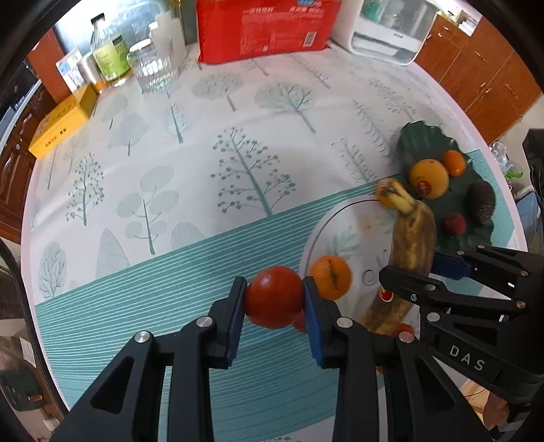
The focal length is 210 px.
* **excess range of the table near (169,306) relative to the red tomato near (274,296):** 7.2 cm
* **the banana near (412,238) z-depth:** 11.7 cm
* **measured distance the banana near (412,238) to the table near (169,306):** 21.4 cm
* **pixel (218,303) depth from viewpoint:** 9.5 cm
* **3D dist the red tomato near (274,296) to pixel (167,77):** 39.9 cm
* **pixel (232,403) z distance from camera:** 15.2 cm
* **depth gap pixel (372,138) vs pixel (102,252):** 7.1 cm
